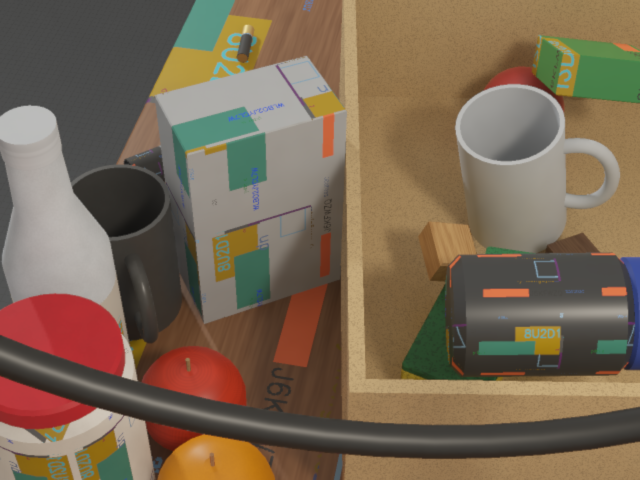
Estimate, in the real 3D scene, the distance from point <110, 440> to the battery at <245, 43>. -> About 0.494 m
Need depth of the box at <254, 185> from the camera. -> About 0.668 m
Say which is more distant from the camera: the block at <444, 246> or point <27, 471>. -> The block at <444, 246>
